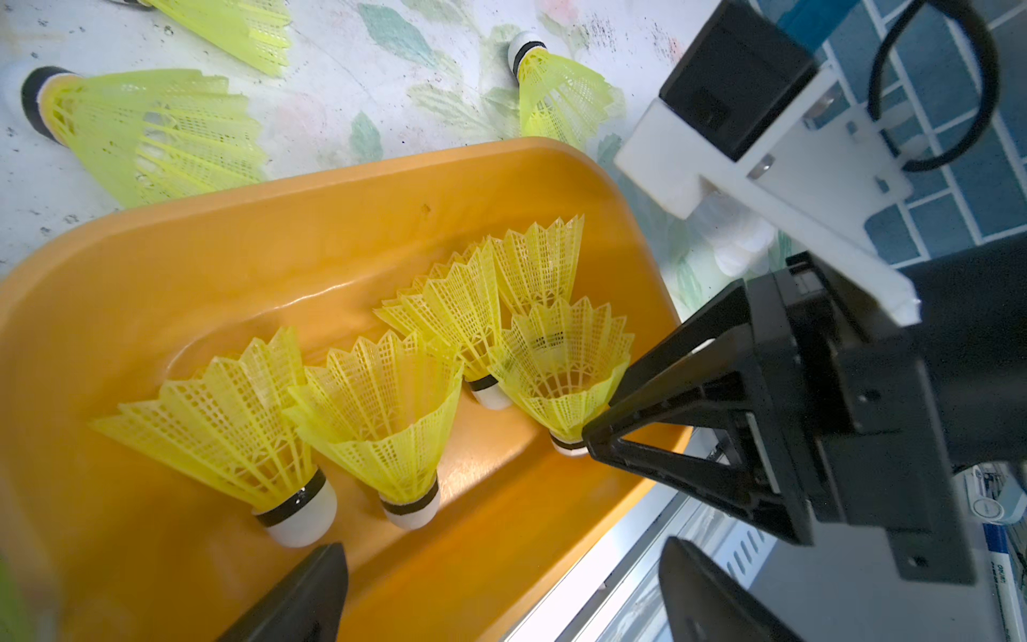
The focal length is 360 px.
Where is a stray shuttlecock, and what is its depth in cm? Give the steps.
Position in the image: (561, 355)
Edge pixels: (531, 416), (588, 300)
Apparent size = √((588 − 531)² + (416 − 300)²) = 129 px
Real size ≈ 6.4 cm
Distance from the camera = focal length × real size / apparent size = 360 × 6.4 / 129 = 17.9 cm
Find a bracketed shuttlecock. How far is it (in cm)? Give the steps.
Position in the image: (536, 257)
Edge pixels: (535, 223), (549, 304)
Apparent size = √((549 − 535)² + (304 − 223)²) = 82 px
Real size ≈ 4.0 cm
Distance from the camera = focal length × real size / apparent size = 360 × 4.0 / 82 = 17.6 cm
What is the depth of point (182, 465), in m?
0.114
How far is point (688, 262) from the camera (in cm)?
31.3
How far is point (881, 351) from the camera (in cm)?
9.2
